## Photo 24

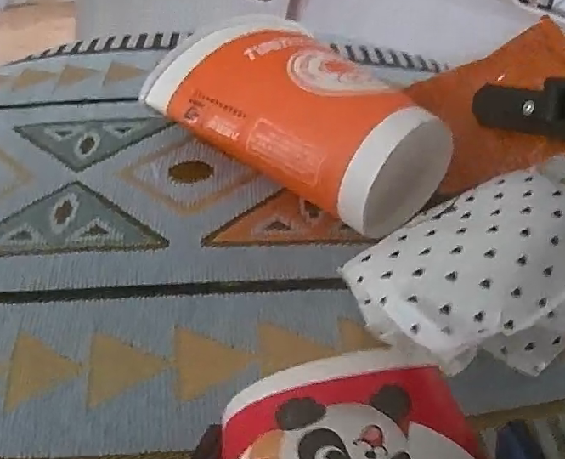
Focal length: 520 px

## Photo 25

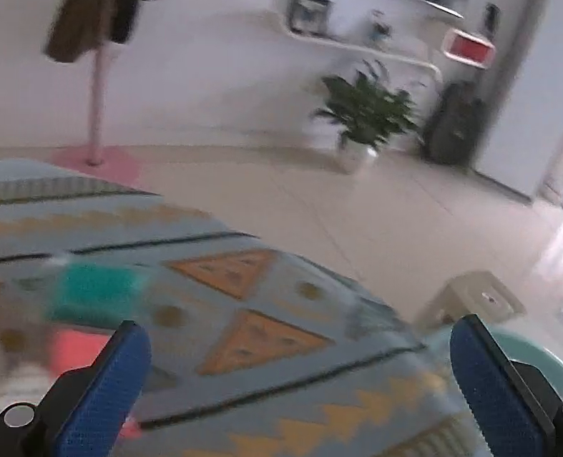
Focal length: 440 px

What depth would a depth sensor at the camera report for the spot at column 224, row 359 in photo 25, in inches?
9.6
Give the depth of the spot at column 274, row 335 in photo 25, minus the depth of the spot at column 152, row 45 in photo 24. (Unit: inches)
-1.9
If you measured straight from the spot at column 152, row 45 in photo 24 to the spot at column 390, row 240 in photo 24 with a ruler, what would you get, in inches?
8.7
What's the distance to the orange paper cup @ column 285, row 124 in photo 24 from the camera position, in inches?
7.6
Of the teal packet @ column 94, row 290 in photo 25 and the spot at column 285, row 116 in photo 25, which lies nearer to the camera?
teal packet @ column 94, row 290 in photo 25
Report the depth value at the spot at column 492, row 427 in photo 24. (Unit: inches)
5.8
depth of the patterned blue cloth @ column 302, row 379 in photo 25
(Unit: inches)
9.7
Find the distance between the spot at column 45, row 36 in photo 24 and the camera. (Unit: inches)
91.9
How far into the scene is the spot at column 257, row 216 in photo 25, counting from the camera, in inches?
65.2
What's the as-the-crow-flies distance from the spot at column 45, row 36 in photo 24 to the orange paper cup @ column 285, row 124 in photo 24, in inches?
104.0
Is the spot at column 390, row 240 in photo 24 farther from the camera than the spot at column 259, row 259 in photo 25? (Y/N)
N
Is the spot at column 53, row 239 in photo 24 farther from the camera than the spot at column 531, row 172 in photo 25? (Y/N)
N
